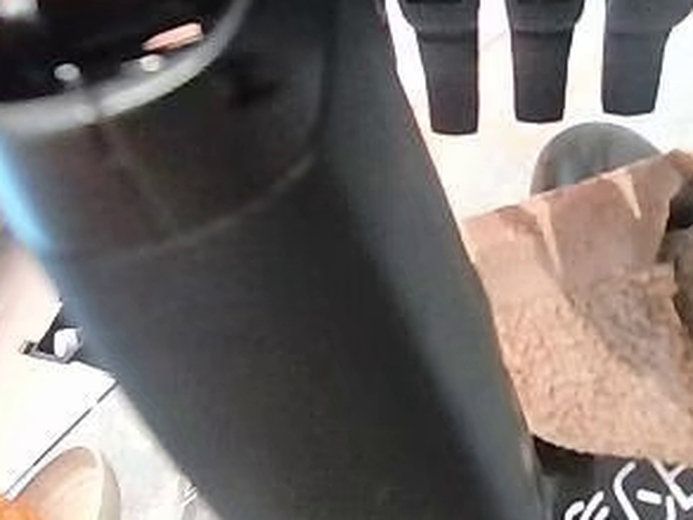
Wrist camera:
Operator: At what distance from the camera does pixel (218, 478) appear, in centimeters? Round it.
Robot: Approx. 9 centimeters.
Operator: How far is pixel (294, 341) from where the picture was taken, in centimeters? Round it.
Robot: Approx. 7 centimeters.
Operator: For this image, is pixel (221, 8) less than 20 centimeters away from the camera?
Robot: Yes.
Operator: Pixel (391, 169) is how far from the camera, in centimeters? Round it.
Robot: Approx. 7 centimeters.
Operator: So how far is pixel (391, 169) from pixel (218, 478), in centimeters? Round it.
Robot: Approx. 4 centimeters.
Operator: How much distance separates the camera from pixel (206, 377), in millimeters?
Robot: Approx. 75 millimeters.
